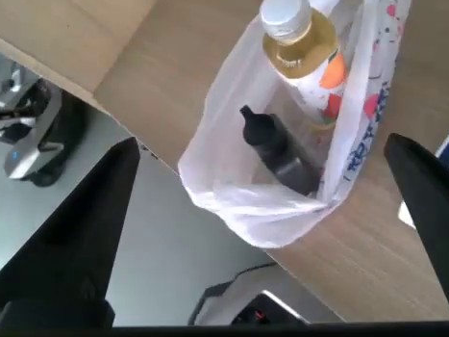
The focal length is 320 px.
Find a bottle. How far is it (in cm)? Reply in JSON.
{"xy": [300, 38], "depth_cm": 26.8}
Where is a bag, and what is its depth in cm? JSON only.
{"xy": [270, 215], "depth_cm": 31.3}
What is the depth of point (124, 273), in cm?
135.4
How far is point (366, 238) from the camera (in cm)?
31.6
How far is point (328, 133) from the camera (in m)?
0.361
